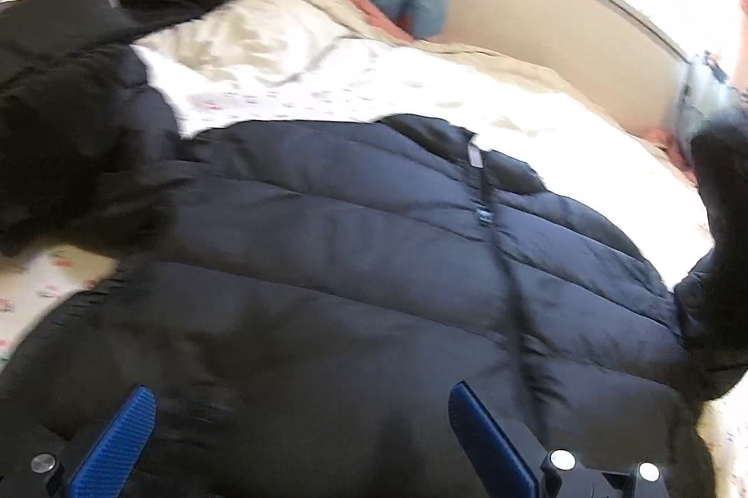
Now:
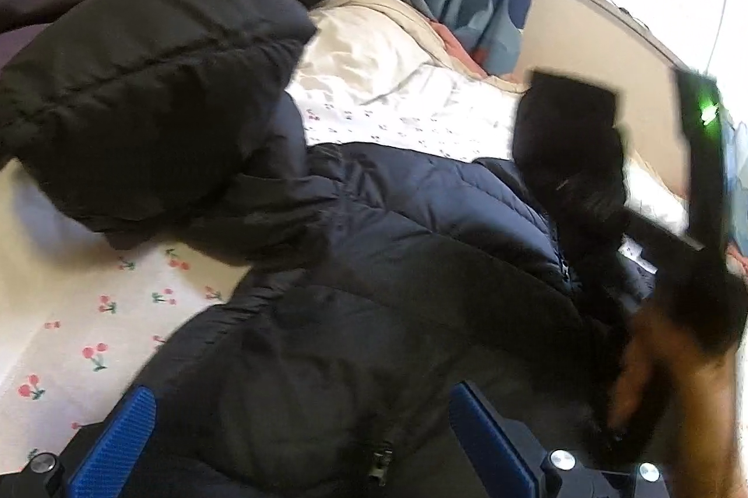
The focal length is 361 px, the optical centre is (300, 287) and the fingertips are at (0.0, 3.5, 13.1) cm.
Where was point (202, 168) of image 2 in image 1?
[53, 175]
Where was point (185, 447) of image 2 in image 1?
[34, 418]
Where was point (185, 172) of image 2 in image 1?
[38, 181]
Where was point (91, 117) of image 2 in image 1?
out of view
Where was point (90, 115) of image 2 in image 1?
out of view
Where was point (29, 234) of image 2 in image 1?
out of view
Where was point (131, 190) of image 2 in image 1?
out of view
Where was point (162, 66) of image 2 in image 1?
out of view
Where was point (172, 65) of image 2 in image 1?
[0, 98]
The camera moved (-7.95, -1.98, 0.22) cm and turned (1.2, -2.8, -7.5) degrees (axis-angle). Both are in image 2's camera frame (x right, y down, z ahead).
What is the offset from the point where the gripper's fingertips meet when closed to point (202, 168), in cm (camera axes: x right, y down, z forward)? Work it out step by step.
Same point in image 1: (53, 175)
Lens distortion: too large to triangulate
Estimated depth ≈ 18.1 cm
Right of the camera ≈ -5.2 cm
Down from the camera ≈ -6.3 cm
Offset = (right, down, depth) − fingertips = (-5.2, -6.3, 18.1) − (0.0, 3.5, 13.1) = (-5.2, -9.8, 5.0) cm
Between the fingers? no
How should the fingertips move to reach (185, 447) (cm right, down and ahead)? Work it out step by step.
Same point in image 1: (34, 418)
Lens distortion: too large to triangulate
Estimated depth ≈ 13.6 cm
Right of the camera ≈ -4.9 cm
Down from the camera ≈ 6.8 cm
Offset = (right, down, depth) − fingertips = (-4.9, 6.8, 13.6) − (0.0, 3.5, 13.1) = (-4.9, 3.3, 0.5) cm
Between the fingers? no
